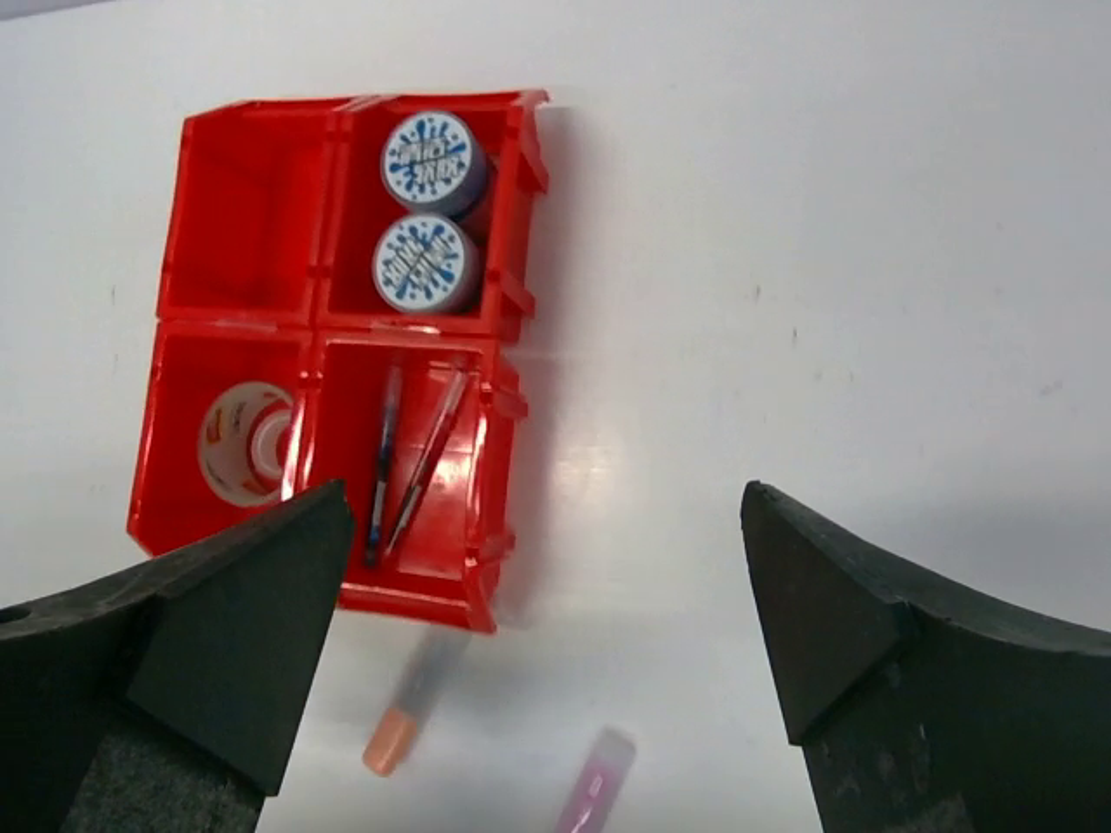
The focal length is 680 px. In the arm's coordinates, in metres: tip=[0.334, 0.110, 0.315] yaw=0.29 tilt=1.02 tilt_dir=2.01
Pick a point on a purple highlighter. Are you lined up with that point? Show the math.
Purple highlighter: at (596, 790)
Spot straight below the gripper: (677, 502)
Error right in the picture ≈ -0.052 m
Error up in the picture ≈ -0.177 m
Picture right, in the arm's axes = (cos(yaw), sin(yaw)) = (cos(0.29), sin(0.29)) = (0.958, 0.286)
Picture up, in the arm's axes = (-sin(yaw), cos(yaw)) = (-0.286, 0.958)
Move = error right × picture right + error up × picture up = -0.052 × (0.958, 0.286) + (-0.177) × (-0.286, 0.958) = (0.001, -0.184) m
Goal = tip + move = (0.334, 0.110) + (0.001, -0.184) = (0.335, -0.074) m
Length of the move = √(0.001² + (-0.184)²) = 0.184 m
Lined up (within 0.02 m)? 0.184 ≥ 0.02, so no
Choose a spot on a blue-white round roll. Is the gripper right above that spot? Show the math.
Blue-white round roll: at (434, 160)
Spot straight below the gripper: (677, 502)
Error right in the picture ≈ -0.138 m
Error up in the picture ≈ 0.209 m
Picture right, in the arm's axes = (cos(yaw), sin(yaw)) = (cos(0.29), sin(0.29)) = (0.958, 0.286)
Picture up, in the arm's axes = (-sin(yaw), cos(yaw)) = (-0.286, 0.958)
Move = error right × picture right + error up × picture up = -0.138 × (0.958, 0.286) + 0.209 × (-0.286, 0.958) = (-0.192, 0.161) m
Goal = tip + move = (0.334, 0.110) + (-0.192, 0.161) = (0.142, 0.271) m
Length of the move = √((-0.192)² + 0.161²) = 0.251 m
Lined up (within 0.02 m)? 0.251 ≥ 0.02, so no
